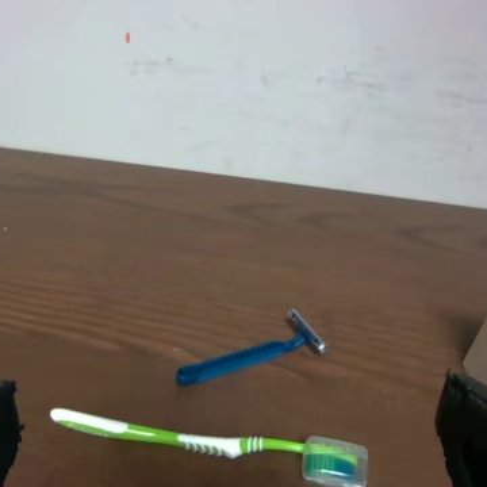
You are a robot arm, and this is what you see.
Is the gripper to the left of the green toothbrush seen at column 188, row 440 in the image?
no
Operator question: is the blue razor seen at column 249, row 355 to the gripper's left in this view?
no
up or down in the cam view to aim at the green toothbrush seen at column 188, row 440
down
Tool tip moves 3 inches along its heading. Still short of the green toothbrush seen at column 188, row 440 afterwards?
yes
Estimate how far from the lens the blue razor seen at column 249, row 355 is. Give it in inches.
about 12.8 inches
